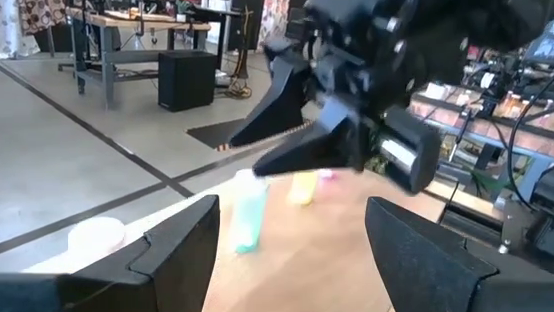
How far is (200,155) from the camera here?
253.6 centimetres

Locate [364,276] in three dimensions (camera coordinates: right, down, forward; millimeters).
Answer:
(68, 94, 253)

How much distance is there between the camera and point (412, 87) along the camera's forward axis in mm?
244

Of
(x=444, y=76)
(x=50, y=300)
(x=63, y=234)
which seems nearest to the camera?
(x=50, y=300)

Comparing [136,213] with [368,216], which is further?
[136,213]

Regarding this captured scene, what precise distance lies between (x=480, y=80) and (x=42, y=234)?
2084 millimetres

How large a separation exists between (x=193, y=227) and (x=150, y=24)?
346.8cm

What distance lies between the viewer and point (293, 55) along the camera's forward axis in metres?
0.280

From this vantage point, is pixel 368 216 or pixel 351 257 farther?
pixel 351 257

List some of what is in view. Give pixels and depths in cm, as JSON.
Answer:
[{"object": "black box", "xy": [185, 79], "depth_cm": 325.0}]

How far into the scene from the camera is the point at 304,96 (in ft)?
0.937

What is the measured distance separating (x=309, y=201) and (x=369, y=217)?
23.3 centimetres

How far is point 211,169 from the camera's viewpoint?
7.756 feet

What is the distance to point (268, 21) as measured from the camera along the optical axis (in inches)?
230.64

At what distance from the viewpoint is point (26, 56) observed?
13.958 ft

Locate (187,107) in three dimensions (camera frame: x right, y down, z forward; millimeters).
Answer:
(-943, -510, 3390)

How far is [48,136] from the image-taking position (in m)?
2.395

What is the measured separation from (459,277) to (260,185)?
0.178m
